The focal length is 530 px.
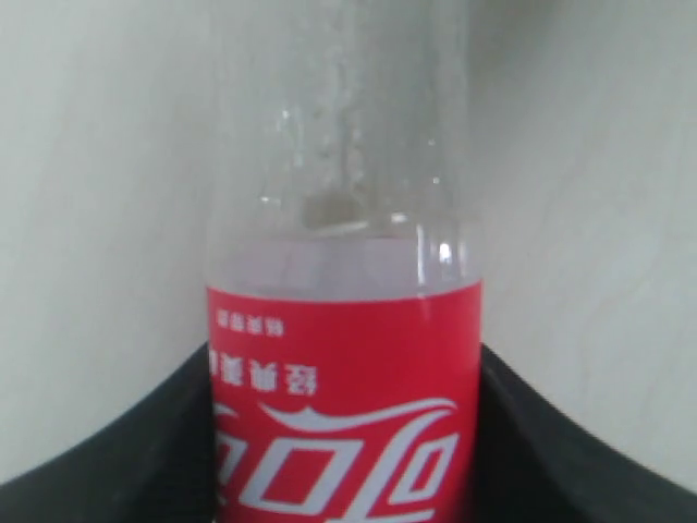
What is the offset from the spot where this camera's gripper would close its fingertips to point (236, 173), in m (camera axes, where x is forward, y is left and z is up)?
(0.028, 0.032, 0.049)

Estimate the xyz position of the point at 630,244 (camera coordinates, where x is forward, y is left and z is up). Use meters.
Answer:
(0.154, -0.081, -0.002)

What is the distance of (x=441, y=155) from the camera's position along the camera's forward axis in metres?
0.147

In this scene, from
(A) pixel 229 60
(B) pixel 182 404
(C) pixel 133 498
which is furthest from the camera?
(A) pixel 229 60

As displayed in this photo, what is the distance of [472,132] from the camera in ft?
0.491

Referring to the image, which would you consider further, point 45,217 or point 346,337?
point 45,217

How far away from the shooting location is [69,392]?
0.157m

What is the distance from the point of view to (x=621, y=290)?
155mm

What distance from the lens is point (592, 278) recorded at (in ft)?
0.508

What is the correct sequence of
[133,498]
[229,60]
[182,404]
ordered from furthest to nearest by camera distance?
[229,60] → [182,404] → [133,498]

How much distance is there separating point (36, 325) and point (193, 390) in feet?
0.295

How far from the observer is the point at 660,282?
0.509 feet

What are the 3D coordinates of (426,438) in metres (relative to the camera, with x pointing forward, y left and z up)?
(0.079, -0.012, -0.030)

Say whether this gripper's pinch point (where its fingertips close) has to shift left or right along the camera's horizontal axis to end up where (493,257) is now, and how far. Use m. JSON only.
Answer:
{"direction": "right", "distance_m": 0.041}

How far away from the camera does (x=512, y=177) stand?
15.2cm

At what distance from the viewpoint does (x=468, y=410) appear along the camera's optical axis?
3.59 inches

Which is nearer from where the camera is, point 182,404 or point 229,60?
point 182,404

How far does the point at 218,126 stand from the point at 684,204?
0.435 feet

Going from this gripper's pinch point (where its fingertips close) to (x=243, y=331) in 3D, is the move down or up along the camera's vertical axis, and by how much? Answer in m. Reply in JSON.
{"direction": "up", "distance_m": 0.018}

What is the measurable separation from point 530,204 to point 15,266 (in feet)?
0.482

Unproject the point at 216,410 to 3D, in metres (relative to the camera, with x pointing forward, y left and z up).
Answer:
(0.093, 0.023, -0.030)

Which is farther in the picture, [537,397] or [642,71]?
[642,71]

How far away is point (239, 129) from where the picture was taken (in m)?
0.146

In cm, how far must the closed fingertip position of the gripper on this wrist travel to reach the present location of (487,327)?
5.4

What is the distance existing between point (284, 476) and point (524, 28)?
12.9 centimetres

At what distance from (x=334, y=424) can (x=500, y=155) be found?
101 millimetres

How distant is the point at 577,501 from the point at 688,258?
118mm
